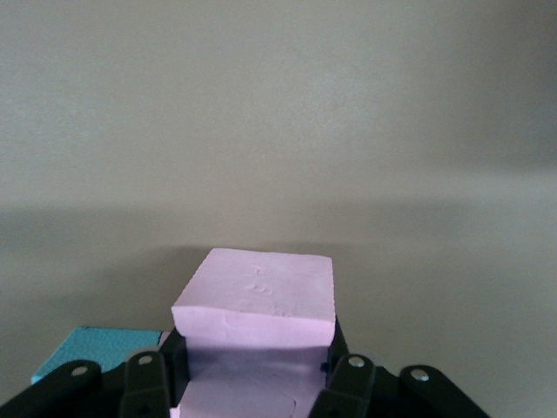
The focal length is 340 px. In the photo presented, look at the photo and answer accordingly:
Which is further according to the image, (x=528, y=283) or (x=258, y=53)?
(x=528, y=283)

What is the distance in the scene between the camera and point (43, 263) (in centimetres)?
22.7

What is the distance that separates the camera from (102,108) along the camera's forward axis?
220 mm

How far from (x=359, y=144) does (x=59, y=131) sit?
0.674ft

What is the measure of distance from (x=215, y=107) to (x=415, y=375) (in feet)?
0.648

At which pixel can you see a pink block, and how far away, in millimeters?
(257,301), 128 millimeters

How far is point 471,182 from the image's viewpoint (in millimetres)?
274

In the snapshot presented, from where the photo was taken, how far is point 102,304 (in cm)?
23.8

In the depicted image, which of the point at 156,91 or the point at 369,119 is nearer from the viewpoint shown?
the point at 156,91

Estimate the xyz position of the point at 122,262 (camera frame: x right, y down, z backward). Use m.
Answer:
(-0.112, 0.035, -0.236)

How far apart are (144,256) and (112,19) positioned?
0.157 metres

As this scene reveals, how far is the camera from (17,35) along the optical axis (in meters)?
0.206

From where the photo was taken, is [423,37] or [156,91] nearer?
[156,91]

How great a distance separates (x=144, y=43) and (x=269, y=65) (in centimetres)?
8.3

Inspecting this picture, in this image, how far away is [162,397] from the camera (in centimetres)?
9.0

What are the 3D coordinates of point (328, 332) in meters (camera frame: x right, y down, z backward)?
(0.017, 0.043, -0.122)

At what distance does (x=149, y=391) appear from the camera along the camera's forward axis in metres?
0.093

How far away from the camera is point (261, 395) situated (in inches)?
5.13
